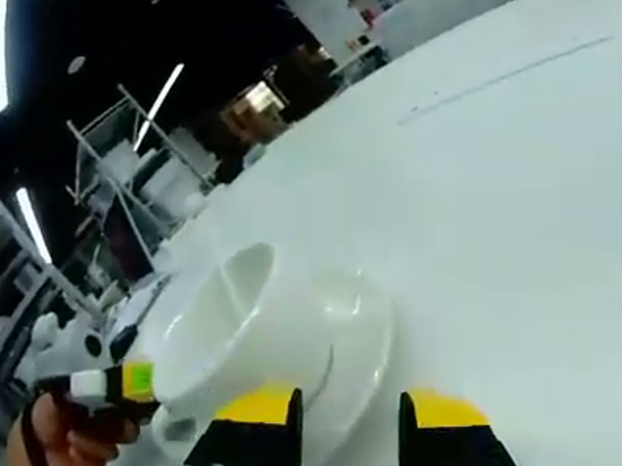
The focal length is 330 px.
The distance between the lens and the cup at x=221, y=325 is 0.177 metres.
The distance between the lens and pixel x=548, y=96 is 0.208 metres.
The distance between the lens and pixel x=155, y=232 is 2.518 metres.
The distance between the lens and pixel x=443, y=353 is 0.133 metres.
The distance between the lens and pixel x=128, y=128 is 2.778 metres.
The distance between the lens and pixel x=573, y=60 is 0.213 metres.
